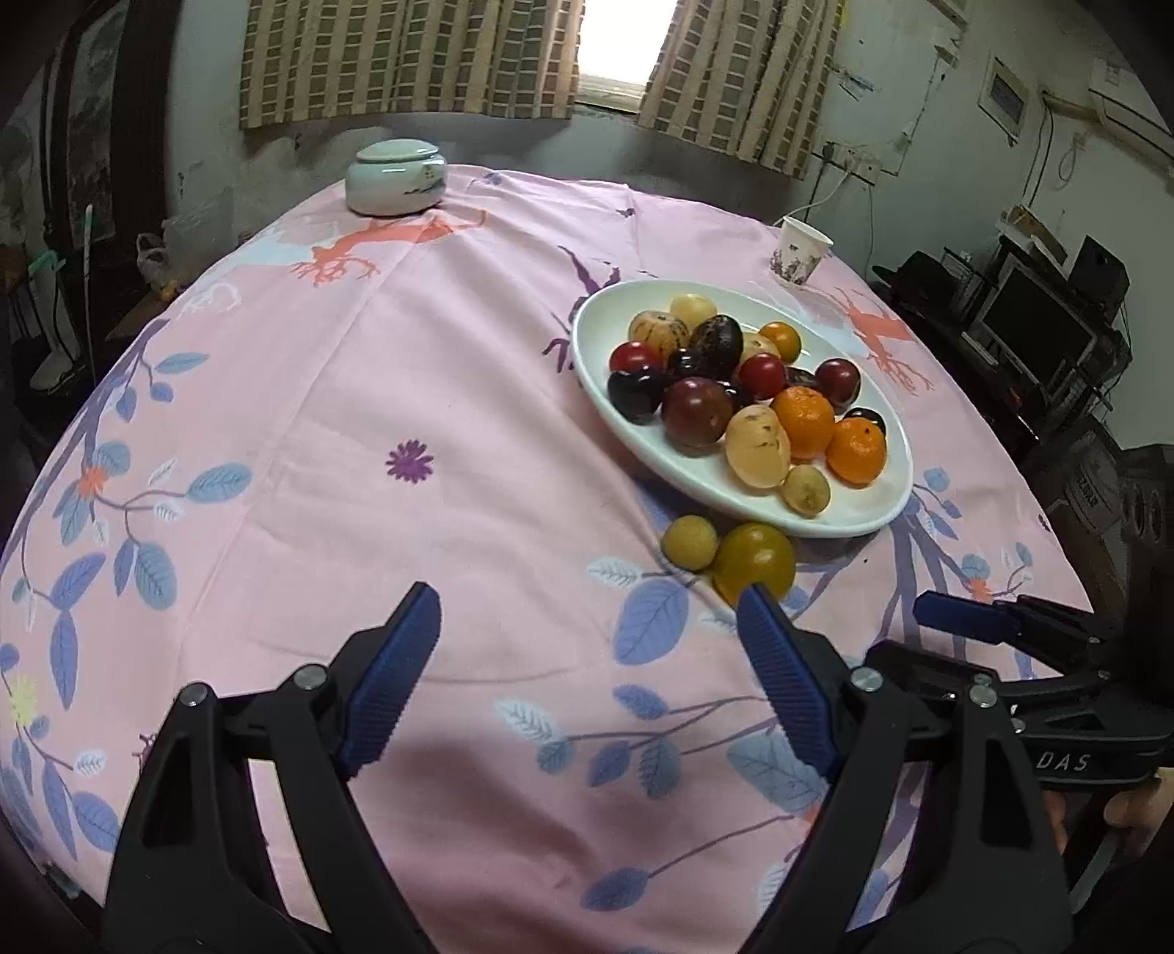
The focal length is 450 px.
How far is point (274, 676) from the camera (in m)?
0.132
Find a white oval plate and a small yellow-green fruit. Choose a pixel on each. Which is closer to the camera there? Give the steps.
White oval plate: pixel (872, 494), depth ≈ 25.6 cm
Small yellow-green fruit: pixel (688, 541), depth ≈ 19.6 cm
Depths: 19.6 < 25.6
Closer to the camera: small yellow-green fruit
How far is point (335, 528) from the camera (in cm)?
18.6
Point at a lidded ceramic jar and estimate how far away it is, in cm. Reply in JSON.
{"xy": [396, 177], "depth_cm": 42.1}
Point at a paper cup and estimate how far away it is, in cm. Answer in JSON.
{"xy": [801, 249], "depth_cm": 46.8}
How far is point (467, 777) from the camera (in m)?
0.129
